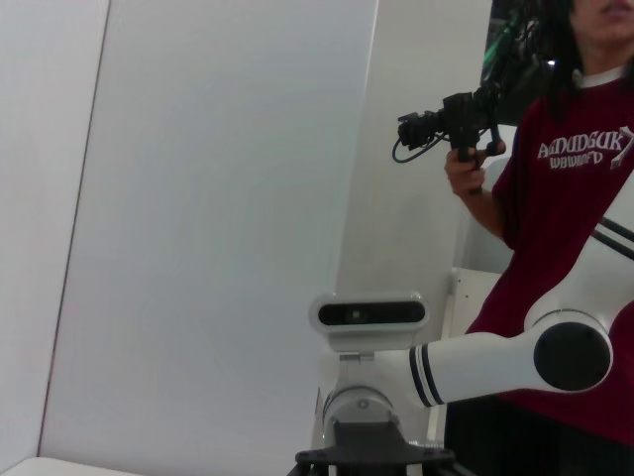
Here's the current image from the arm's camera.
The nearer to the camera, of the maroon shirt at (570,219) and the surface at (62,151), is the surface at (62,151).
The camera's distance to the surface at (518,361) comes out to 50.8 cm.
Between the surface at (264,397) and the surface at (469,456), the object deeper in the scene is the surface at (469,456).
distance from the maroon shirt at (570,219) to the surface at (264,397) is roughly 57.6 cm
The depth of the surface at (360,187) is 188.9 cm.
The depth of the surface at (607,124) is 97.8 cm.
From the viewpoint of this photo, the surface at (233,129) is 87.6 cm away.
